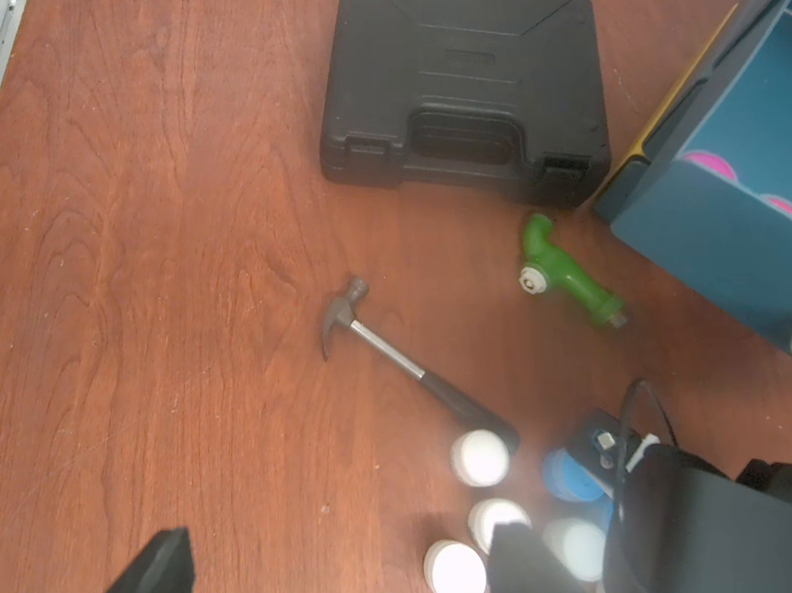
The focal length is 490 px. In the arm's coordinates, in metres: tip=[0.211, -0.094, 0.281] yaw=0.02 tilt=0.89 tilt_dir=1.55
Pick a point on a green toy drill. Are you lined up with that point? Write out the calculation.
Green toy drill: pixel (549, 268)
Where the gripper would land if lowered vertically: (328, 512)
Offset right in the image ≈ 0.176 m
Offset up in the image ≈ 0.167 m
Image right, in the arm's axes = (cos(yaw), sin(yaw)) = (cos(0.02), sin(0.02)) = (1.000, 0.020)
Image up, in the arm's axes = (-sin(yaw), cos(yaw)) = (-0.020, 1.000)
Move = offset right · image right + offset up · image up = 0.176 · (1.000, 0.020) + 0.167 · (-0.020, 1.000) = (0.173, 0.171) m
Goal = tip + move = (0.211, -0.094) + (0.173, 0.171) = (0.384, 0.077) m
Length of the move = √(0.173² + 0.171²) = 0.243 m
Lined up (within 0.02 m)? 0.243 ≥ 0.02, so no
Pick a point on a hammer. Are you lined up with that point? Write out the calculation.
Hammer: pixel (470, 412)
Where the gripper would land if lowered vertically: (328, 512)
Offset right in the image ≈ 0.105 m
Offset up in the image ≈ 0.063 m
Image right, in the arm's axes = (cos(yaw), sin(yaw)) = (cos(0.02), sin(0.02)) = (1.000, 0.020)
Image up, in the arm's axes = (-sin(yaw), cos(yaw)) = (-0.020, 1.000)
Move = offset right · image right + offset up · image up = 0.105 · (1.000, 0.020) + 0.063 · (-0.020, 1.000) = (0.104, 0.065) m
Goal = tip + move = (0.211, -0.094) + (0.104, 0.065) = (0.315, -0.029) m
Length of the move = √(0.104² + 0.065²) = 0.123 m
Lined up (within 0.02 m)? 0.123 ≥ 0.02, so no
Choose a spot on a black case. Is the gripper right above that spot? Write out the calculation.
Black case: pixel (466, 97)
Where the gripper would land if lowered vertically: (328, 512)
Offset right in the image ≈ 0.110 m
Offset up in the image ≈ 0.292 m
Image right, in the arm's axes = (cos(yaw), sin(yaw)) = (cos(0.02), sin(0.02)) = (1.000, 0.020)
Image up, in the arm's axes = (-sin(yaw), cos(yaw)) = (-0.020, 1.000)
Move = offset right · image right + offset up · image up = 0.110 · (1.000, 0.020) + 0.292 · (-0.020, 1.000) = (0.104, 0.294) m
Goal = tip + move = (0.211, -0.094) + (0.104, 0.294) = (0.315, 0.200) m
Length of the move = √(0.104² + 0.294²) = 0.312 m
Lined up (within 0.02 m)? 0.312 ≥ 0.02, so no
